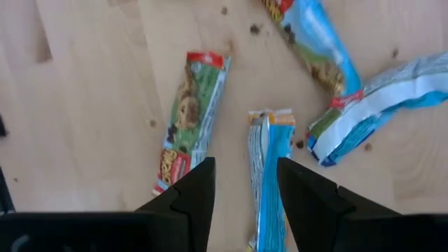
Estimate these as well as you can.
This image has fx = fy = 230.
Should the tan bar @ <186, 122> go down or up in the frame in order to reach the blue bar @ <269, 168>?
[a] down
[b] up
[a] down
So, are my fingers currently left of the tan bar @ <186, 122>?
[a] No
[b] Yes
[a] No
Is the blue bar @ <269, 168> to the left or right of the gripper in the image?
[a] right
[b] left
[a] right
